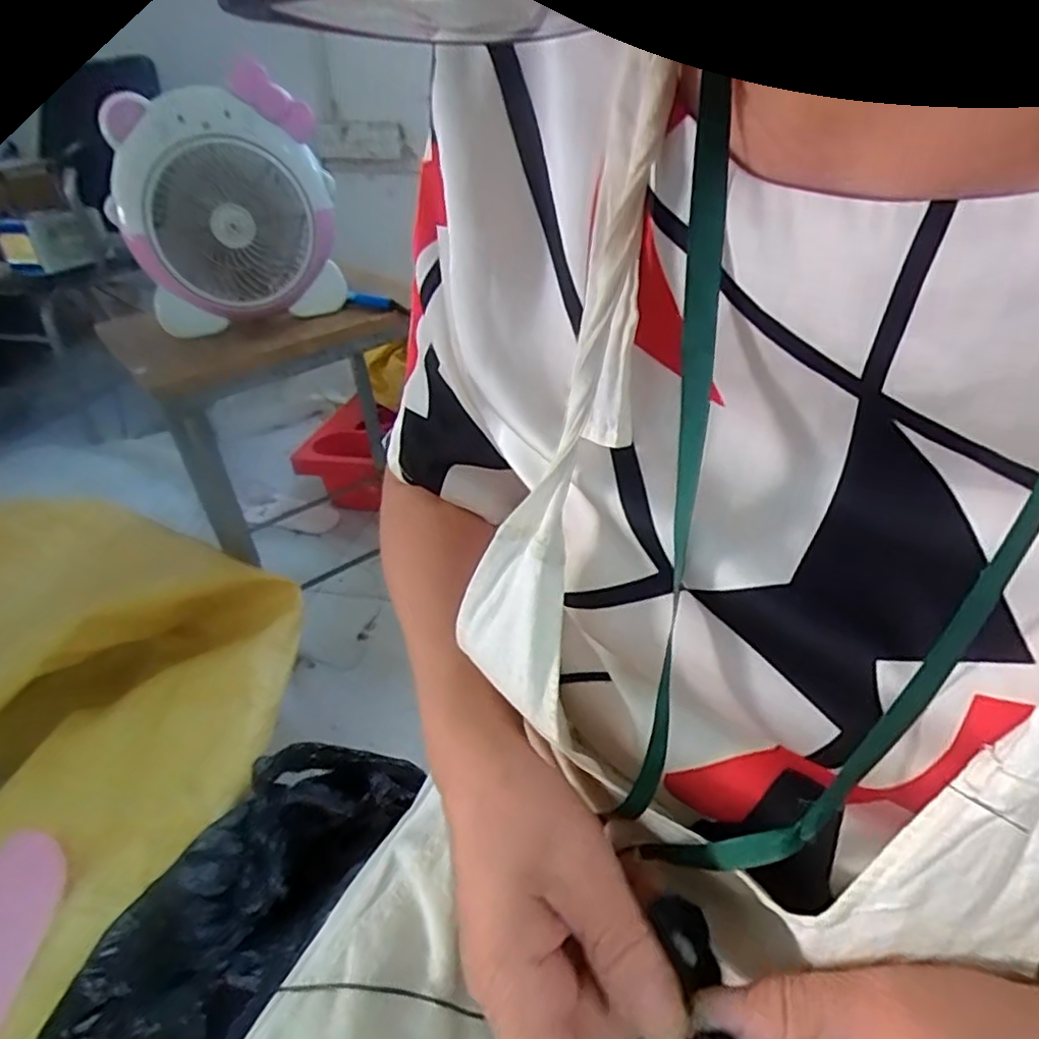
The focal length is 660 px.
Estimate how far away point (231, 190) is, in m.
0.77
